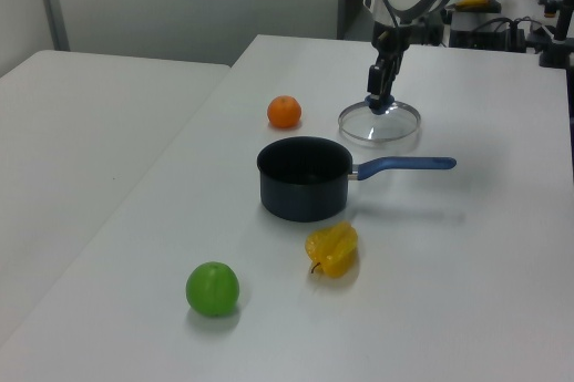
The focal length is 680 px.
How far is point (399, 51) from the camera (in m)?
1.308
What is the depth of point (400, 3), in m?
1.131
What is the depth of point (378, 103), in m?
1.374
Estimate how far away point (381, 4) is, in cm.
126.4
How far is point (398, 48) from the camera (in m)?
1.303
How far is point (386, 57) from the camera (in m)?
1.316
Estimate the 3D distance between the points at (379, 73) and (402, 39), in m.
0.077
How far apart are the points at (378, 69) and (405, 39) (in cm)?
7.4
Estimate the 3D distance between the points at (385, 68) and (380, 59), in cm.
1.9
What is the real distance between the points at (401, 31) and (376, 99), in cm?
14.4
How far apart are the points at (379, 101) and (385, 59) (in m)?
0.092
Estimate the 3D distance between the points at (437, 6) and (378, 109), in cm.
28.3
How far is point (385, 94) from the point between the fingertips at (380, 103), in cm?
2.9
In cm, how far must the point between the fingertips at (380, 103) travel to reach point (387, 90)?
3.4
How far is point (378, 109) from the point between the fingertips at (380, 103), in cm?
3.5
